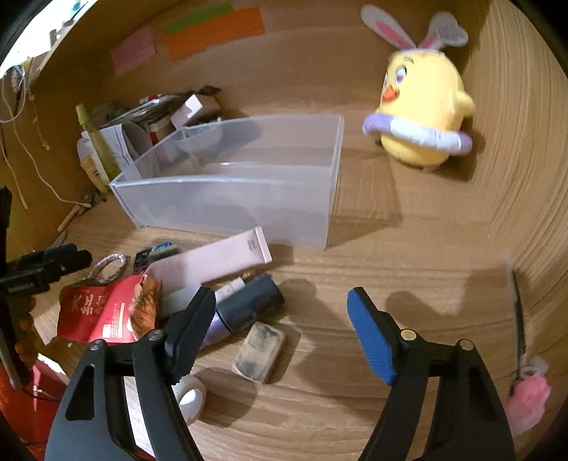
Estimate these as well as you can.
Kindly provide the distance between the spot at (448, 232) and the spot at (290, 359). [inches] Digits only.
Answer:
7.7
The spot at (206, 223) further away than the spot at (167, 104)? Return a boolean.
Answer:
False
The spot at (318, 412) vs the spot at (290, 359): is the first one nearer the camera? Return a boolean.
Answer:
True
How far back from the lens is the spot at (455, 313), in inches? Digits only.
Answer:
4.9
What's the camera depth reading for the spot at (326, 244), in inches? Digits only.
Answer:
7.4
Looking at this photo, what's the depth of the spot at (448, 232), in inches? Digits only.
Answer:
7.1
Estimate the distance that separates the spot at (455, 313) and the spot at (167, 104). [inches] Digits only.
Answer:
19.7
